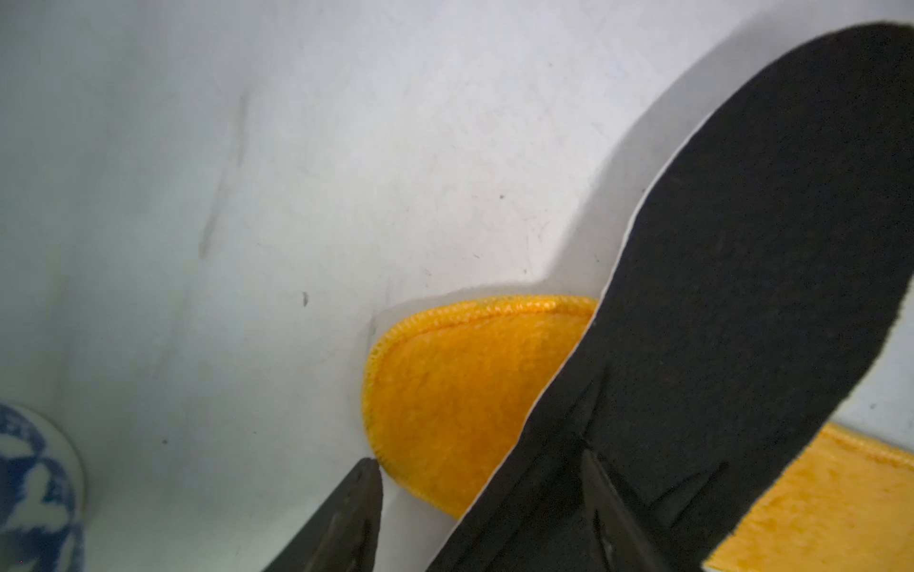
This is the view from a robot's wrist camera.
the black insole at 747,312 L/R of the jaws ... right
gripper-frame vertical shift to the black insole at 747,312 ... up 4.3 cm
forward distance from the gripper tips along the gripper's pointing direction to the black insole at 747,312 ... 1.3 cm
